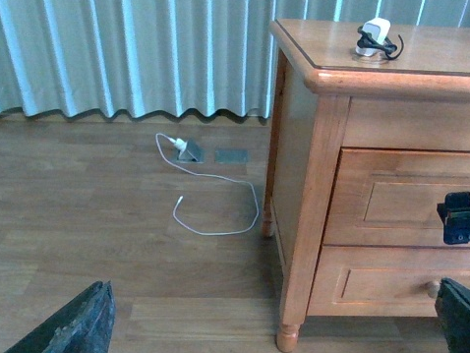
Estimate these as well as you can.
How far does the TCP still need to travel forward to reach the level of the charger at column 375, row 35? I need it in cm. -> Counting only the direction the gripper points, the charger at column 375, row 35 is ahead of the jaw tips by 41.9cm.
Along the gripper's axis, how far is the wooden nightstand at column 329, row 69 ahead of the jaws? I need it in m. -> The approach depth from the fingertips to the wooden nightstand at column 329, row 69 is about 0.361m.
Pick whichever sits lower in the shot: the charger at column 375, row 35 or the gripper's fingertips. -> The gripper's fingertips are lower in the shot.
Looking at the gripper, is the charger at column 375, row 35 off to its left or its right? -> The charger at column 375, row 35 lies to the gripper's right.
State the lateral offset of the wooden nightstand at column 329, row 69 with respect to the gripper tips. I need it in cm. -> With respect to the gripper tips, the lateral displacement of the wooden nightstand at column 329, row 69 is 9.7cm to the right.
